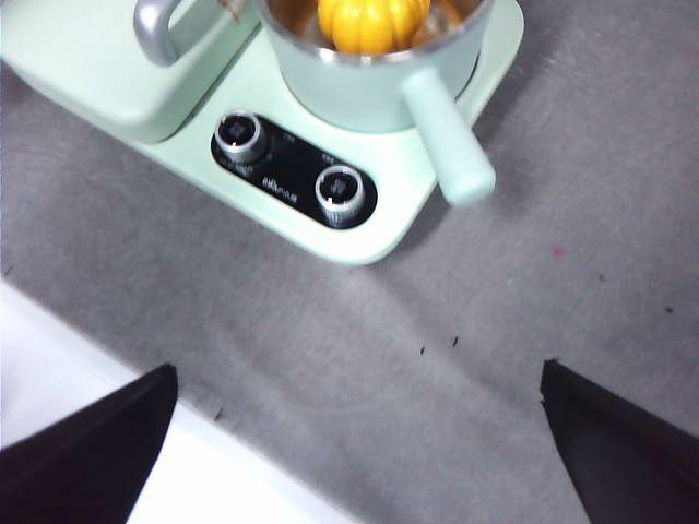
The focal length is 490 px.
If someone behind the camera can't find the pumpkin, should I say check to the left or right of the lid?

right

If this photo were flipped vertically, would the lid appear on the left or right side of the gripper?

left

